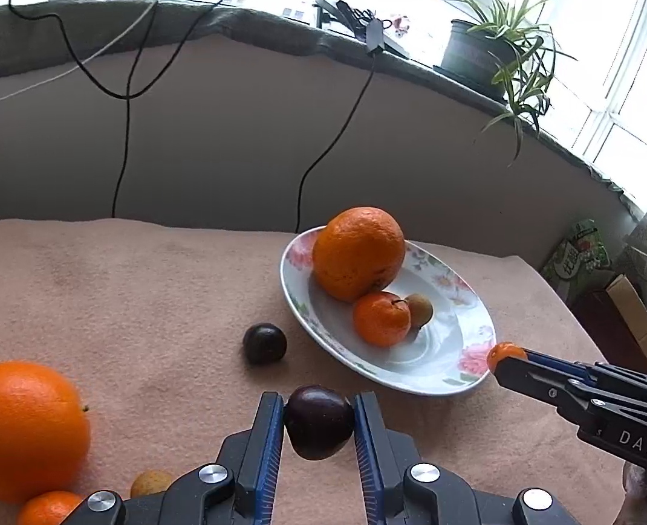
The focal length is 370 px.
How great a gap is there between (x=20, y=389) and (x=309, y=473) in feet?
0.49

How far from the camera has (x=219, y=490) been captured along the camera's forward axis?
68mm

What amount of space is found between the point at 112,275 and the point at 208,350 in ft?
0.32

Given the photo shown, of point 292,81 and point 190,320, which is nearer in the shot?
point 190,320

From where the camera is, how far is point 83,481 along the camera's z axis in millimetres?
128

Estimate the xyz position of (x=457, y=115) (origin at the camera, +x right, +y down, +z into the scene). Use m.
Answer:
(0.196, -0.223, 0.498)

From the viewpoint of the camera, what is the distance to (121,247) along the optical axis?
0.865 ft

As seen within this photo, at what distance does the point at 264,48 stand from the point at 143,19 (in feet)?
0.46

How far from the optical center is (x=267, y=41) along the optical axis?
361 mm

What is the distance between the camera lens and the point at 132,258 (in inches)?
10.20

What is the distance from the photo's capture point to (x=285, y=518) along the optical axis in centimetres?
14.9

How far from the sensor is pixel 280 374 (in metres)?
0.23

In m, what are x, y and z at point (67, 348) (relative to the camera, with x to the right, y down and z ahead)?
(-0.155, 0.047, 0.182)

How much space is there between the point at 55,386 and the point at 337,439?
0.12 m

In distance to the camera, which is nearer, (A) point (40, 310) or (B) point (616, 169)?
(A) point (40, 310)

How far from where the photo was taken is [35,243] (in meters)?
0.24

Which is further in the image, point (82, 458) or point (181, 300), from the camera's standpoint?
point (181, 300)

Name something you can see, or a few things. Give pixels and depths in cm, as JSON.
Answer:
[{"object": "dark plum", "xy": [317, 428], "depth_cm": 10.4}]
